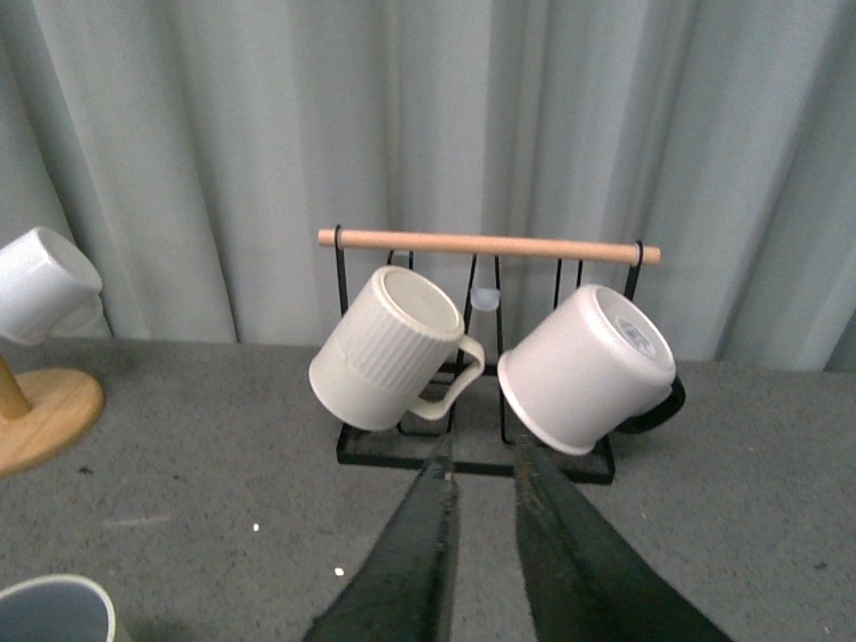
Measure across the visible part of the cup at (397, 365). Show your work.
Real span ≈ 11.6 cm
Edges: (355, 426), (446, 296)
Apparent span = √((446 - 355)² + (426 - 296)²) = 159 px
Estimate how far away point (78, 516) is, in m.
0.40
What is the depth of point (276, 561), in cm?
36.6
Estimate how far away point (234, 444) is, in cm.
45.9
